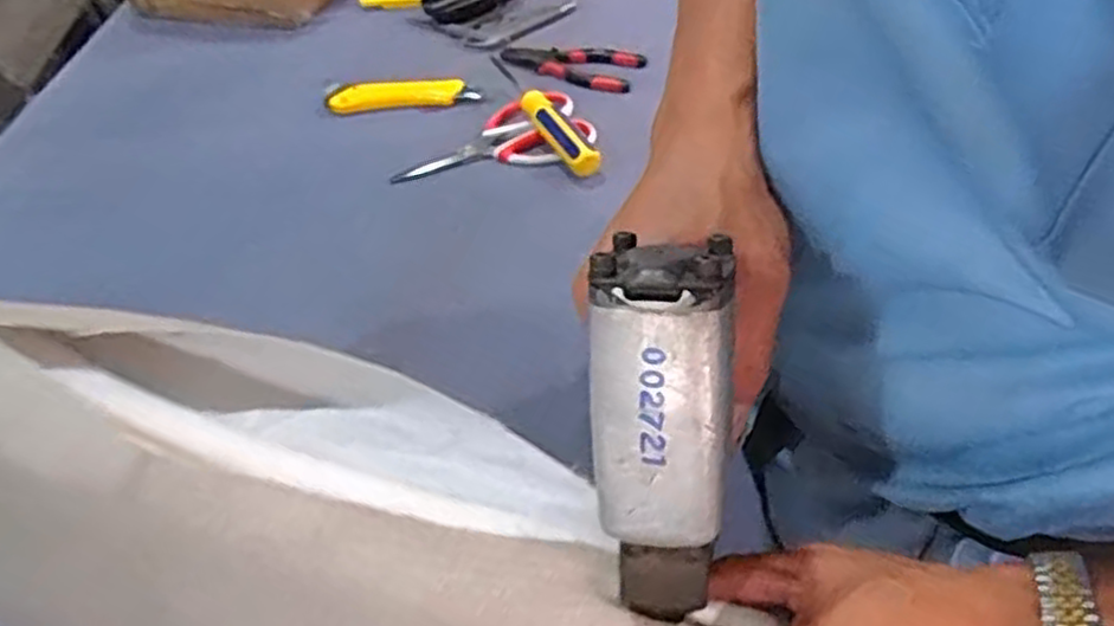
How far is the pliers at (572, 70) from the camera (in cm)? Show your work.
Opposite edges: (503, 49), (643, 68)
Physical size across the line of sight: about 14.9 cm
Size in the image = sqrt((643 - 503)^2 + (68 - 49)^2) = 141 px
Focal length: about 850 px
Distance = focal length * physical size / size in the image = 850 * 14.9 / 141 = 89.8 cm
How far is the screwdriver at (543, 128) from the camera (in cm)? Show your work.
Opposite edges: (497, 150), (595, 175)
Physical size across the line of sight: about 9.5 cm
Size in the image = sqrt((595 - 497)^2 + (175 - 150)^2) = 101 px
Distance = focal length * physical size / size in the image = 850 * 9.5 / 101 = 80.0 cm
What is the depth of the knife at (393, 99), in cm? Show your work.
Opposite edges: (324, 102), (478, 90)
Physical size across the line of sight: about 15.8 cm
Size in the image = sqrt((478 - 324)^2 + (102 - 90)^2) = 154 px
Distance = focal length * physical size / size in the image = 850 * 15.8 / 154 = 87.2 cm
